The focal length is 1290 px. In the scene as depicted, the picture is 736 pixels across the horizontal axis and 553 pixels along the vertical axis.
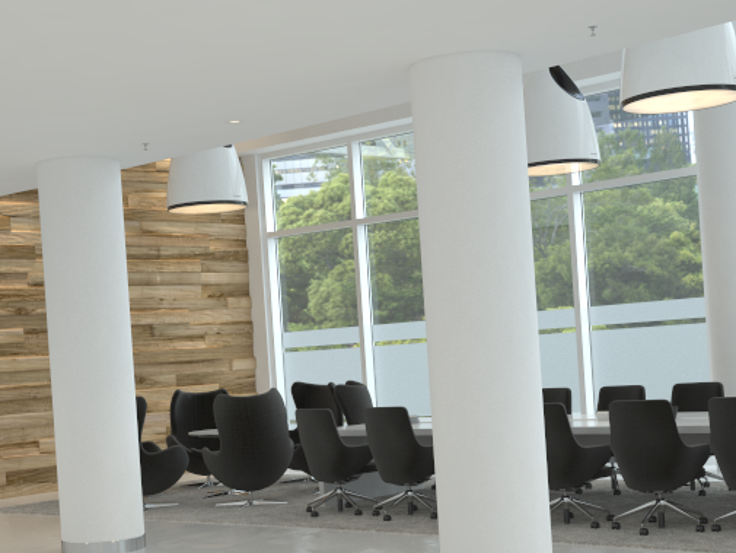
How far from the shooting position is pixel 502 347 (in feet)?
24.3

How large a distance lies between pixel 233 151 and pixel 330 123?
10.7 feet

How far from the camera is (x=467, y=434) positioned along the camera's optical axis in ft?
24.3

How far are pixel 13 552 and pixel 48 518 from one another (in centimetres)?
230

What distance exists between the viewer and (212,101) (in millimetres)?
8335

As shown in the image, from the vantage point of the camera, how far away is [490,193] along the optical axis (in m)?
7.47

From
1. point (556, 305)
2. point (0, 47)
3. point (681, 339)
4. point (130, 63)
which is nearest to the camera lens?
point (0, 47)

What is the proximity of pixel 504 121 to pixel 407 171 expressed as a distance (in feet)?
30.5

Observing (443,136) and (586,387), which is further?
(586,387)

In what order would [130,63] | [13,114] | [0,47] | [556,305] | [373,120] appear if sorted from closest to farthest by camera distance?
[0,47] < [130,63] < [13,114] < [556,305] < [373,120]

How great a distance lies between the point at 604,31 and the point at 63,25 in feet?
9.68

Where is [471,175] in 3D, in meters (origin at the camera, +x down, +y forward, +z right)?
(-0.57, 7.47, 0.58)

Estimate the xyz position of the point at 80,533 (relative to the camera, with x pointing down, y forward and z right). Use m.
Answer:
(1.99, 9.82, -2.23)

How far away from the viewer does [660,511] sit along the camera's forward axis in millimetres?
9435

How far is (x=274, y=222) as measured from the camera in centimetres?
1813

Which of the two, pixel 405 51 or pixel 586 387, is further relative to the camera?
pixel 586 387

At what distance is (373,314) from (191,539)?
7.05 metres

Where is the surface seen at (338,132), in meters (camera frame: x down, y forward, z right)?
(-1.84, 16.79, -0.38)

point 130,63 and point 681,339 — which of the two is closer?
point 130,63

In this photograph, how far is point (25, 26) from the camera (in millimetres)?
6234

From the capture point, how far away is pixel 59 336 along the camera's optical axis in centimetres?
995

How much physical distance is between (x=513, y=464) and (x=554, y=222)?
8.40 meters

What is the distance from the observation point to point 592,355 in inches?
597
